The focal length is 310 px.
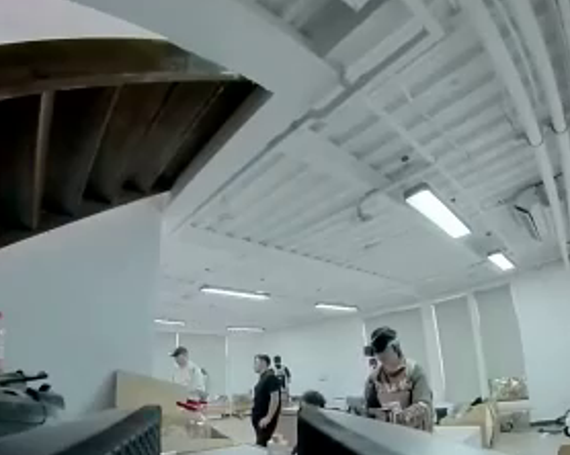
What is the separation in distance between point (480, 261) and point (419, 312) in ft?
4.937

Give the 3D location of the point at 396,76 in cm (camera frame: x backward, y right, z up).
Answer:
(-171.8, 66.0, 87.5)

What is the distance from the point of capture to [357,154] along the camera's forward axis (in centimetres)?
235.1

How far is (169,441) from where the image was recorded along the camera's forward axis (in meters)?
1.093

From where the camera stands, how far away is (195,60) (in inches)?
45.98

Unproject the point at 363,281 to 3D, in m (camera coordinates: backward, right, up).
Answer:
(-5.123, 1.338, -0.893)

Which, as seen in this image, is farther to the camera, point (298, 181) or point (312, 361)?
point (312, 361)

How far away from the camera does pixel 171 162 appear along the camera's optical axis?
6.879 ft

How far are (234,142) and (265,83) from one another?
44.2 cm

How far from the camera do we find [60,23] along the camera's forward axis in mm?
785

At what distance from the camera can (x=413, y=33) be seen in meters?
1.204

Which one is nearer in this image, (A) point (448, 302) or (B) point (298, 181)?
(B) point (298, 181)

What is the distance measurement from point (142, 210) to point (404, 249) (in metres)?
3.426

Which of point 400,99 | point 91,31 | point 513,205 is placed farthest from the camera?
point 513,205

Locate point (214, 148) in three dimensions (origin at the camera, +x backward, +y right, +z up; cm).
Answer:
(-184.0, -42.3, 49.1)

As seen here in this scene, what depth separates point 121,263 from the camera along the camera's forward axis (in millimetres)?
1901

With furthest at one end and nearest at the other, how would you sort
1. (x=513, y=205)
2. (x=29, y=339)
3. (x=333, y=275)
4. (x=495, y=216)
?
(x=333, y=275) → (x=495, y=216) → (x=513, y=205) → (x=29, y=339)

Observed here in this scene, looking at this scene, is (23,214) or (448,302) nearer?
(23,214)

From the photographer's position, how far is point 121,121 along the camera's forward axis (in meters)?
1.298

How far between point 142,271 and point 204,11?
166.2 centimetres

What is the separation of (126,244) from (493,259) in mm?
4547

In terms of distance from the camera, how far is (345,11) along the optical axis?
49.59 inches

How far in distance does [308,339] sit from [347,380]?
1.075 m
